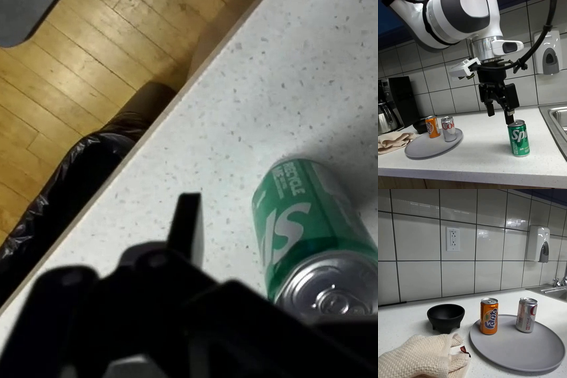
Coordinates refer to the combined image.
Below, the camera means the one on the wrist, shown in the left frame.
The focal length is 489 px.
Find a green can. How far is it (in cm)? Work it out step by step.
Position in the image: (310, 213)
Opposite edges: (259, 251), (367, 230)
Size in pixels = sqrt((367 - 259)**2 + (251 - 230)**2) = 110 px
Actual size ~ 5.3 cm
Depth = focal length * actual size / size in pixels = 489 * 5.3 / 110 = 23.6 cm
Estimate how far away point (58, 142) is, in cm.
120.6
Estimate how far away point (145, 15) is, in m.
1.091
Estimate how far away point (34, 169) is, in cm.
123.1
